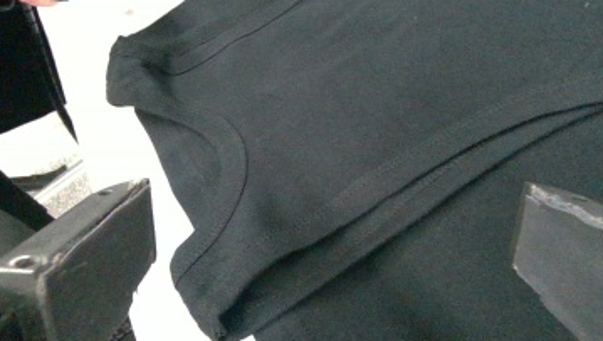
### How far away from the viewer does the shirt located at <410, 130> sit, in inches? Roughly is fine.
7 in

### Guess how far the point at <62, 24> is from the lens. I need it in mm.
366 mm

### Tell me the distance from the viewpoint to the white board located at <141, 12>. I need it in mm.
328 mm

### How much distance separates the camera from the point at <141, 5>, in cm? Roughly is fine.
33 cm

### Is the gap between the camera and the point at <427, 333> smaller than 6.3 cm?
no

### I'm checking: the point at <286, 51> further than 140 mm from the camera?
yes

